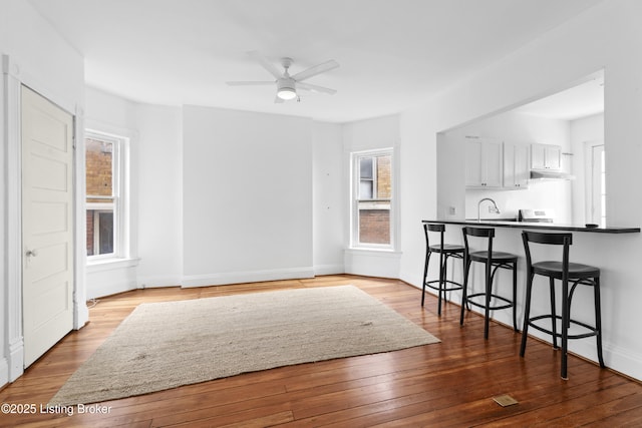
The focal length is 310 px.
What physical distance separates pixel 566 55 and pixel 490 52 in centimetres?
69

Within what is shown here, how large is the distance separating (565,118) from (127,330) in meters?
7.28

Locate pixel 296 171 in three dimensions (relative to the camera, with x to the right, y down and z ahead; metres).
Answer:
(-0.43, -0.74, 5.46)

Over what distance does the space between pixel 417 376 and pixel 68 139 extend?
3793 millimetres

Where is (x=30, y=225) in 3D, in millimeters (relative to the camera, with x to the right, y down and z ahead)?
(-2293, 87, 2471)

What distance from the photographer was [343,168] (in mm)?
5883

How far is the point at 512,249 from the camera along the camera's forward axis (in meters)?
3.27

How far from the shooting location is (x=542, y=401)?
78.2 inches

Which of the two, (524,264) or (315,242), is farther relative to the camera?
(315,242)

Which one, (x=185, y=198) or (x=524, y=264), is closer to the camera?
(x=524, y=264)

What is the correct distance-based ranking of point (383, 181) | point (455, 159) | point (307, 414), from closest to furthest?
point (307, 414)
point (455, 159)
point (383, 181)

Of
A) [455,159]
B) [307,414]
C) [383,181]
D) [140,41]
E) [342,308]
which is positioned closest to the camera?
[307,414]

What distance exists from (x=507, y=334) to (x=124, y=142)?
5.56 meters

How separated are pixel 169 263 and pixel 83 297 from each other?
66.0 inches

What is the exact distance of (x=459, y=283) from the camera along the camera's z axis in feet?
13.2

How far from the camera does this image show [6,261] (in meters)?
2.20

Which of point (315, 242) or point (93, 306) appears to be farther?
point (315, 242)

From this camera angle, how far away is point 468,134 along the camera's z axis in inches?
196

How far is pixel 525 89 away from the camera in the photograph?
3.03 m

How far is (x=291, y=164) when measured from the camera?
5.43 m

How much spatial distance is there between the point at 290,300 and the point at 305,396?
212 cm

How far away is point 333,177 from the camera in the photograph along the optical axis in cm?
585

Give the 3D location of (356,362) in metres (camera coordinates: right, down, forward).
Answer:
(0.29, 1.20, 2.52)
